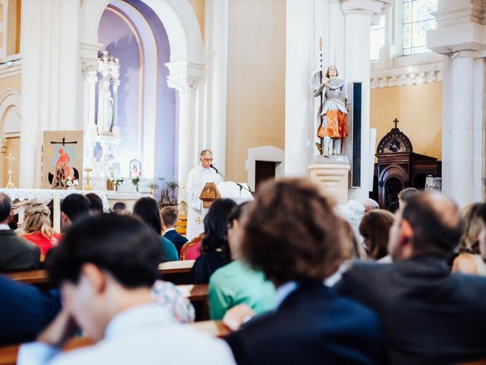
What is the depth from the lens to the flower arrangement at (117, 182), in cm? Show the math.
Edge pixels: (114, 173), (114, 190)
Actual size across the line of sight ≈ 35.1 cm
Size in the image = 190 - 173 = 17 px
Focal length ≈ 670 px
Distance = focal length × actual size / size in the image = 670 × 35.1 / 17 = 1383.4 cm
